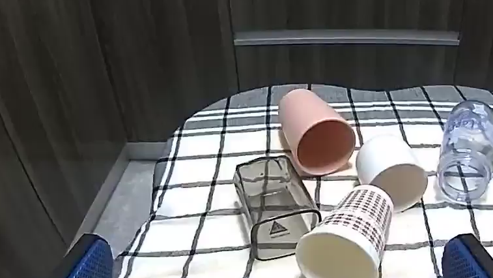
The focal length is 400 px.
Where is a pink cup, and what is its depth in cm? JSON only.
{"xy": [320, 138], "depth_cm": 48.3}
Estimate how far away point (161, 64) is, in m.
1.072
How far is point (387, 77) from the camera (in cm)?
104.1
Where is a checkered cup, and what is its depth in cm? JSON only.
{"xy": [341, 253], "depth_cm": 31.2}
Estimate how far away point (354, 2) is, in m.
0.940
